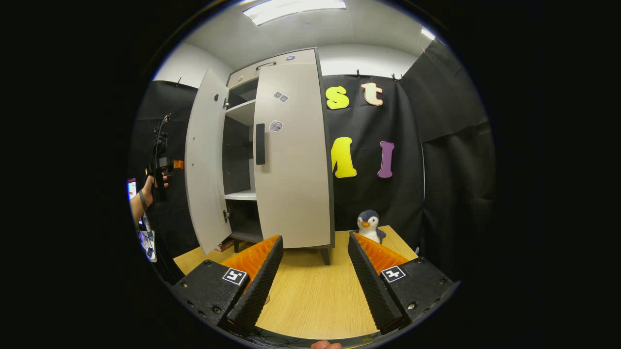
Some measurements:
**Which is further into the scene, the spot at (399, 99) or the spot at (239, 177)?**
spot at (399, 99)

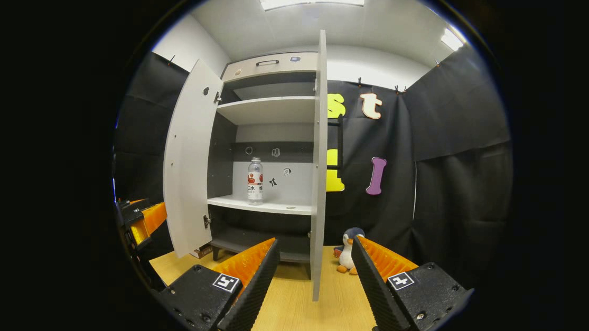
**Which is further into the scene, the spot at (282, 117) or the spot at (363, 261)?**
spot at (282, 117)

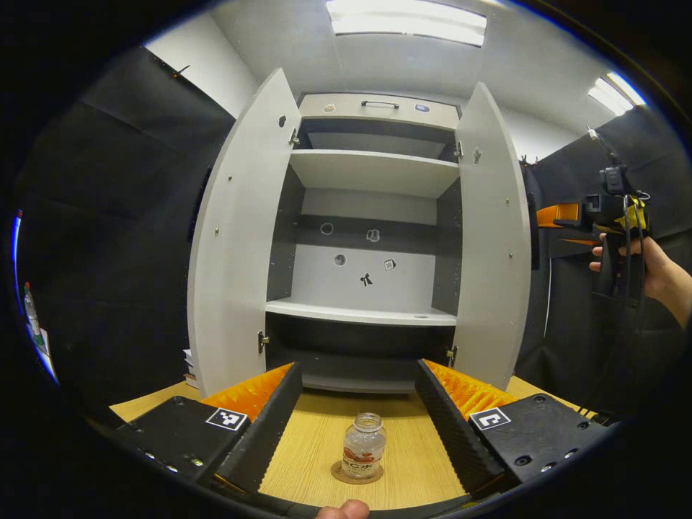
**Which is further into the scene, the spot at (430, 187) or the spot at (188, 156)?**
spot at (188, 156)

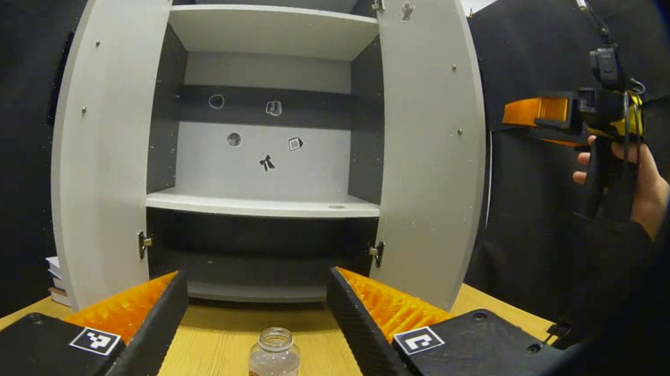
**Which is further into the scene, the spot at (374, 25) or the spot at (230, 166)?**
spot at (230, 166)

